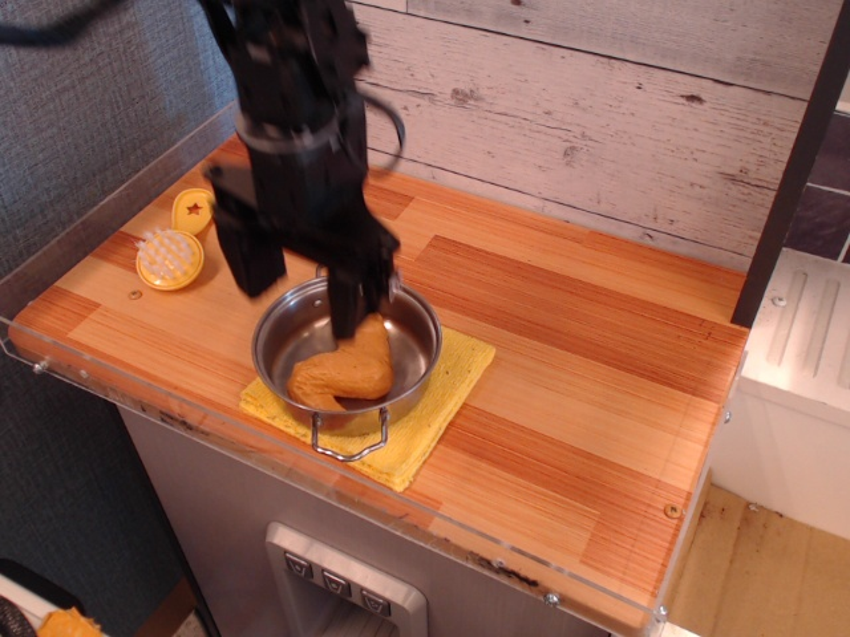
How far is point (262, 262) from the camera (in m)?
0.394
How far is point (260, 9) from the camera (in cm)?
30.4
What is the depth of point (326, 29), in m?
0.281
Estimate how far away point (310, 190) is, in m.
0.329
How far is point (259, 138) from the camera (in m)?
0.306
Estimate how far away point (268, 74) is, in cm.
29.3
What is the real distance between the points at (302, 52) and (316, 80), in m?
0.017
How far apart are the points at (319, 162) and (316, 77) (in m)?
0.037
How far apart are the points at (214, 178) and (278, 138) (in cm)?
6.7
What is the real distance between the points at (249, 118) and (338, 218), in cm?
5.7
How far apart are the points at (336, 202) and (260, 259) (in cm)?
6.2
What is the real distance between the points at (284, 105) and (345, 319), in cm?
10.2
